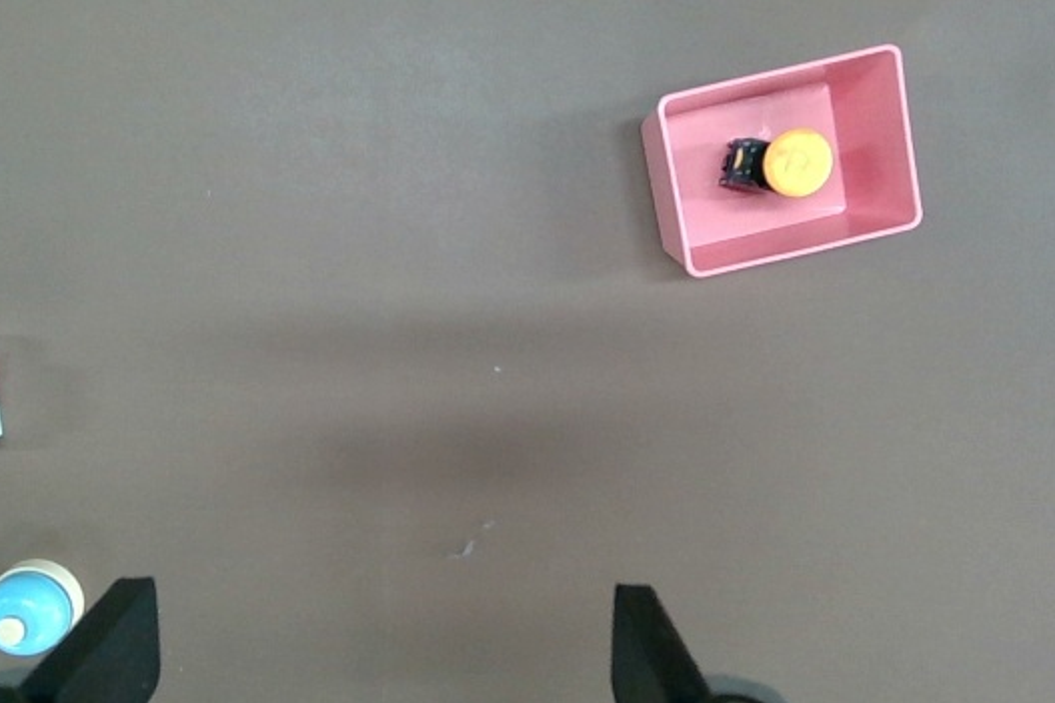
Prompt: Could you tell me whether the yellow button would fit into a gap 0.05 m wide? Reply YES or NO.
Response: YES

